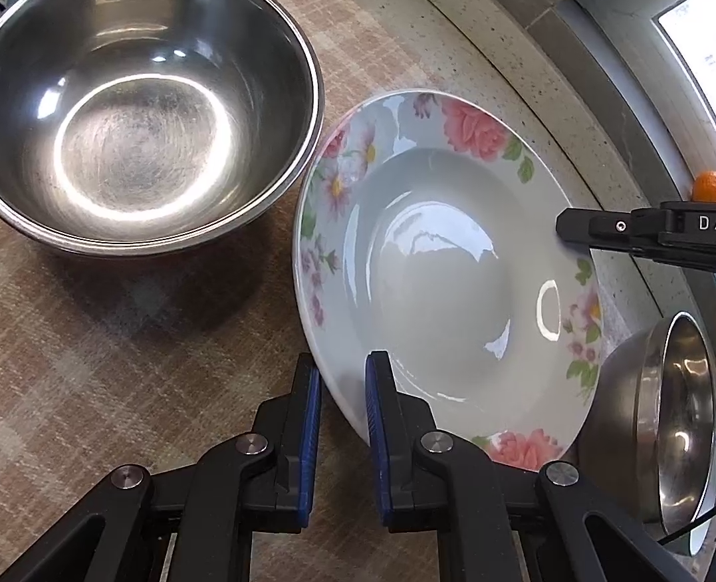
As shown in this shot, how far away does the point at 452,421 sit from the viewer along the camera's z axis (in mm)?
171

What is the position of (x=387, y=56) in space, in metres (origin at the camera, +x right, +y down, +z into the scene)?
(0.019, -0.141, 0.217)

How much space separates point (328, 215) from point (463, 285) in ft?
0.277

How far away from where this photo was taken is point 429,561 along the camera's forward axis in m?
0.162

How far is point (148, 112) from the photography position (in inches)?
4.97

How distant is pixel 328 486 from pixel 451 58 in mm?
330

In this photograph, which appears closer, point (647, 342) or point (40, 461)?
point (40, 461)

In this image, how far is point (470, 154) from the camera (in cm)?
19.6

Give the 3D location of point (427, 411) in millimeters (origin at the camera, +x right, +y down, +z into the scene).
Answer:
(17, 29, 96)

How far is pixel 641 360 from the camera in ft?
0.595

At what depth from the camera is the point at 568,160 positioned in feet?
1.179

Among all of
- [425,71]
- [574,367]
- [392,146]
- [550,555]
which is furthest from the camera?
[425,71]

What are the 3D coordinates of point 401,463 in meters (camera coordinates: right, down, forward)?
(0.009, 0.035, 0.077)

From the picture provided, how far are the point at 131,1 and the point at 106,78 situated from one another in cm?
3.0

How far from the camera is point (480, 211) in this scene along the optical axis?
0.208 metres

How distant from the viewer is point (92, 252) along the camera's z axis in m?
0.076

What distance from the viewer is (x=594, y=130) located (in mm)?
319

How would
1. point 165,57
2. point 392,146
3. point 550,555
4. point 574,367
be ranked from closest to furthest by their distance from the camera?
point 550,555 < point 165,57 < point 392,146 < point 574,367

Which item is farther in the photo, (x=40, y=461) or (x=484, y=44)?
(x=484, y=44)

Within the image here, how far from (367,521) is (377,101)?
0.572ft

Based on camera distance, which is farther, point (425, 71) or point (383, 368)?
point (425, 71)

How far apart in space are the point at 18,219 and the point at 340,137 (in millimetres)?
110

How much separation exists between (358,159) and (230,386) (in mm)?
99
